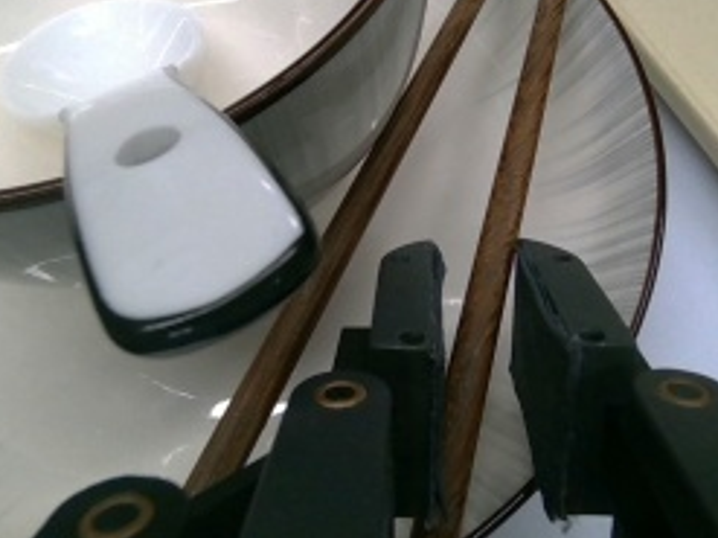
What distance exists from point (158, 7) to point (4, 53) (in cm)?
3.3

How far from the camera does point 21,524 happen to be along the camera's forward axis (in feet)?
0.40

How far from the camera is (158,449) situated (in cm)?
12.9

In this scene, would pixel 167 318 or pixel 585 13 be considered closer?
pixel 167 318

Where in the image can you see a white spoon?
(164,207)

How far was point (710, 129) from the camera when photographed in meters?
0.14

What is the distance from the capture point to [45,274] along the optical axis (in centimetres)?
9.3

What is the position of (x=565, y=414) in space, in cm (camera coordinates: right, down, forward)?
(2.4, 1.7, 7.3)

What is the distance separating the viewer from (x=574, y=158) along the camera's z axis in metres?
0.13

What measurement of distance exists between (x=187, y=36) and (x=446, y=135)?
2.45 inches

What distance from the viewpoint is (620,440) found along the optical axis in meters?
0.07

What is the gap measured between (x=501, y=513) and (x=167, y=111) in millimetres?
61

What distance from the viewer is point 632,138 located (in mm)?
121

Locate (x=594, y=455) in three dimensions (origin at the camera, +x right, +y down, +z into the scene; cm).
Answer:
(2.8, 2.2, 7.3)

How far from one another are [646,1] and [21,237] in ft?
0.53

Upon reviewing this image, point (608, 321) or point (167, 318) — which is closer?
point (167, 318)

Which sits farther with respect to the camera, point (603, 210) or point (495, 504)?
point (603, 210)

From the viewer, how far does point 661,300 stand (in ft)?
0.44
